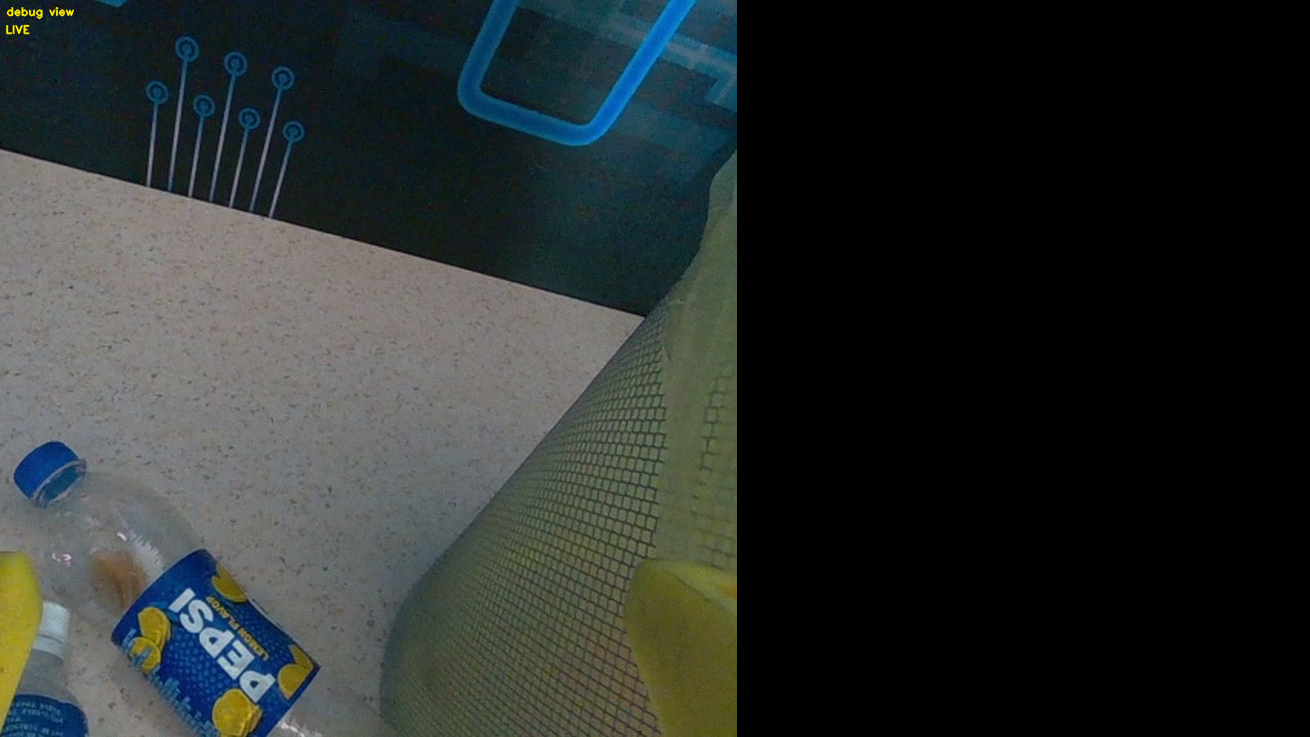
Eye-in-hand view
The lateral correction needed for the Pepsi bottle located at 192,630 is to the left.
